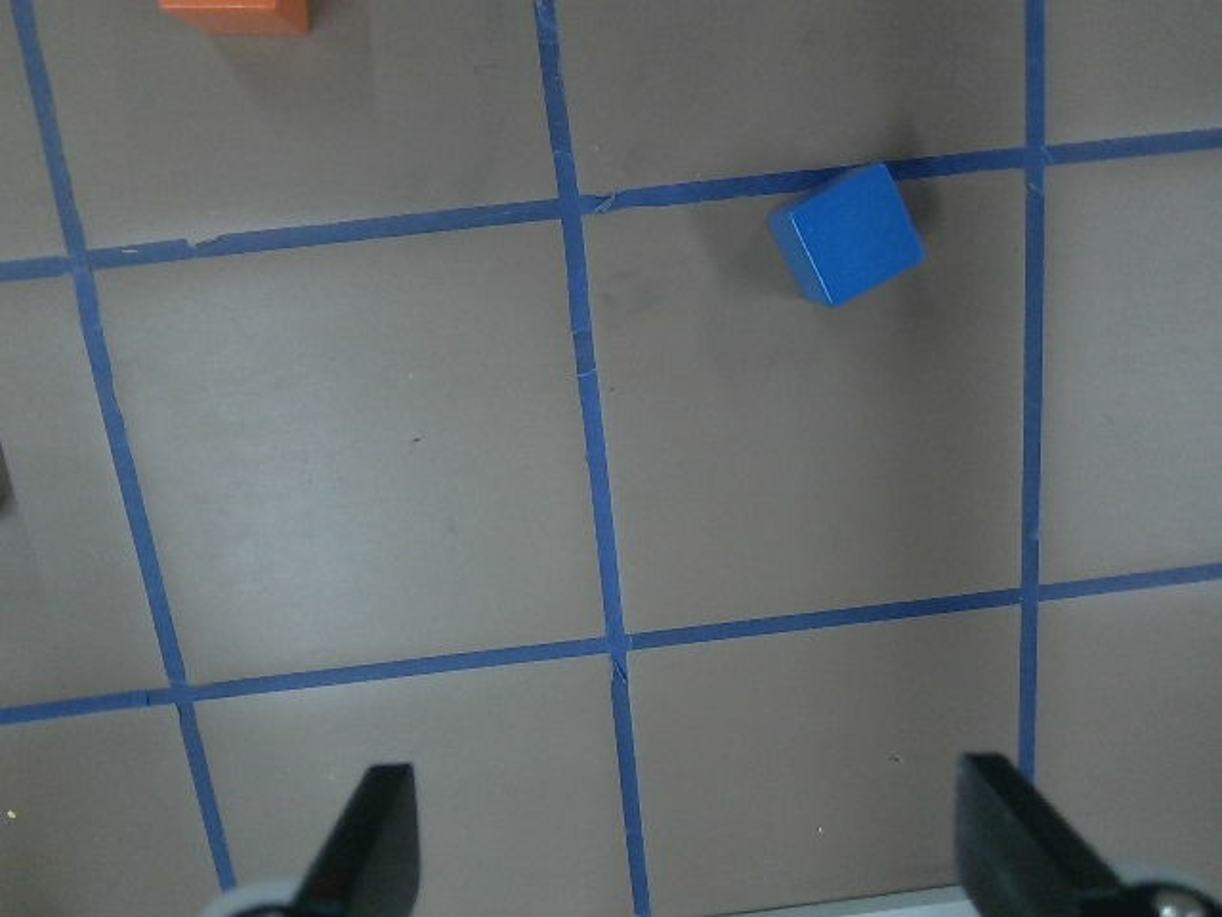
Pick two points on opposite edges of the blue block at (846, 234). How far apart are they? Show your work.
Physical size ≈ 5.1 cm
Endpoints: (822, 188), (874, 286)
Size in pixels = √((874 − 822)² + (286 − 188)²) = 111 px
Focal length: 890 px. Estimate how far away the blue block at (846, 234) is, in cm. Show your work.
Distance from the camera = focal length × physical size ÷ size in pixels = 890 × 5.1 ÷ 111 = 40.9 cm
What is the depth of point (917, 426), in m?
0.481
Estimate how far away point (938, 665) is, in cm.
51.8
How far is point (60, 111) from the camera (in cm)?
42.2
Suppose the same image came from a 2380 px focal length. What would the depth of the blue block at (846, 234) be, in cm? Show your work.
Distance from the camera = focal length × physical size ÷ size in pixels = 2380 × 5.1 ÷ 111 = 109.4 cm
